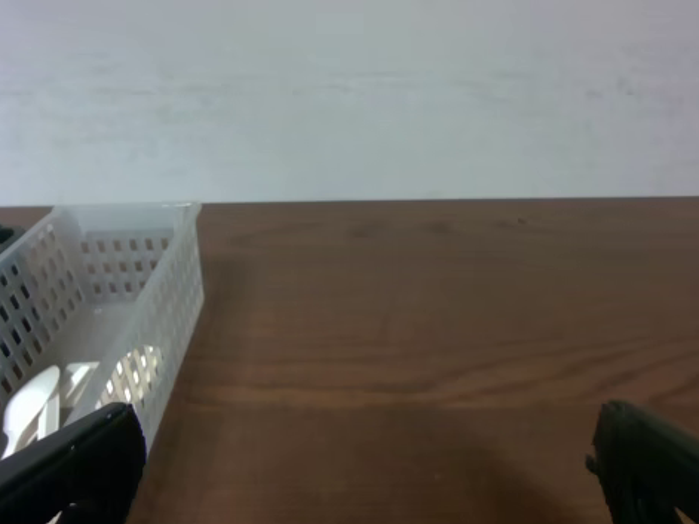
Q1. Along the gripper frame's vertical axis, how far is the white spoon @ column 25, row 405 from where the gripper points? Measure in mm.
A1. It's 136 mm down.

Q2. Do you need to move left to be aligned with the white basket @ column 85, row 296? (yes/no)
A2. Yes

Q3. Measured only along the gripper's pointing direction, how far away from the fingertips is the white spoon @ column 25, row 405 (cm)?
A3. About 16.6 cm, forward only.

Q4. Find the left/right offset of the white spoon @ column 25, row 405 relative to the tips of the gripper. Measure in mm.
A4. About 213 mm left.

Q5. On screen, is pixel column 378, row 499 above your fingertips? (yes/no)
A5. No.

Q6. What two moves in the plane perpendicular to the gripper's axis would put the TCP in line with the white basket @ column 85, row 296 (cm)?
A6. You'd move 24.0 cm left and 12.6 cm down.

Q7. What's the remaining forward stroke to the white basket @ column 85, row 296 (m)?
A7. 0.293 m along the approach axis.

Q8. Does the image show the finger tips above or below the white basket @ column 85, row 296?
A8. The finger tips appear below the white basket @ column 85, row 296 in the image.

